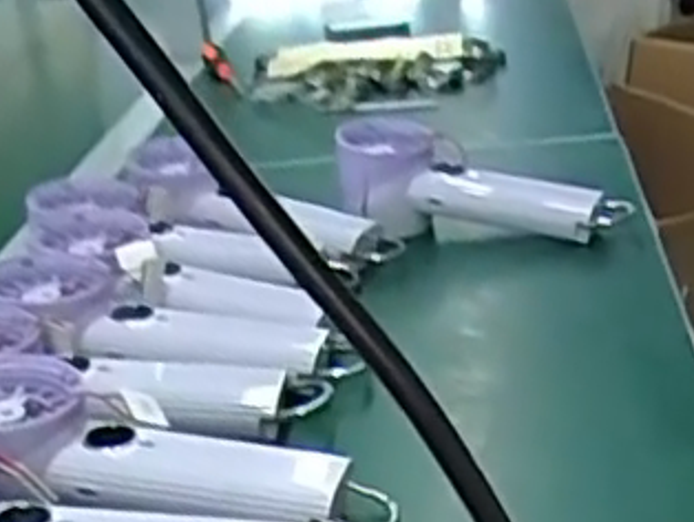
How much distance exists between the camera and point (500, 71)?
3.983ft

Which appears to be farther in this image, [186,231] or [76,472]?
[186,231]

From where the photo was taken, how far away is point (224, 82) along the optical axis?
4.340 feet

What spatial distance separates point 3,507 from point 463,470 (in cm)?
32.9

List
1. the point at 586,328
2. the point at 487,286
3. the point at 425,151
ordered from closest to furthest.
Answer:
the point at 586,328 < the point at 487,286 < the point at 425,151

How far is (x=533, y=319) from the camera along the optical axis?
70.8 cm

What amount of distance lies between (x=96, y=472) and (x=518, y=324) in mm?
273

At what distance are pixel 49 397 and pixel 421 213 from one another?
33.8cm

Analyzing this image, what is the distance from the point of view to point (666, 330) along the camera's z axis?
0.66 meters

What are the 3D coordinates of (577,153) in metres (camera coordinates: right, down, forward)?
(0.185, -0.086, 1.016)

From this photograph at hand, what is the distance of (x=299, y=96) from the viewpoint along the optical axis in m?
1.23

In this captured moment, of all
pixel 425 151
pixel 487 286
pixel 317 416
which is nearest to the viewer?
pixel 317 416

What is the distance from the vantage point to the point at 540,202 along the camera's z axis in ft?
2.64

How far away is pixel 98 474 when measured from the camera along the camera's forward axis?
52.1 centimetres

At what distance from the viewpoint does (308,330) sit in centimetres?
65.1

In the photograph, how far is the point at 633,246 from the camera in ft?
2.53

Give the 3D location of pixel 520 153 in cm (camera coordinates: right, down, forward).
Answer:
(13.8, -8.5, 101.3)

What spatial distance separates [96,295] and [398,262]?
0.611 feet

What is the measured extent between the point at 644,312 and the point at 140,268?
27.1 cm

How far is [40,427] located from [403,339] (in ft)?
0.71

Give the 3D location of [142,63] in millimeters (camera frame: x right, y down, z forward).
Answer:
(-28, -27, 186)

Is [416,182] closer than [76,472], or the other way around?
[76,472]
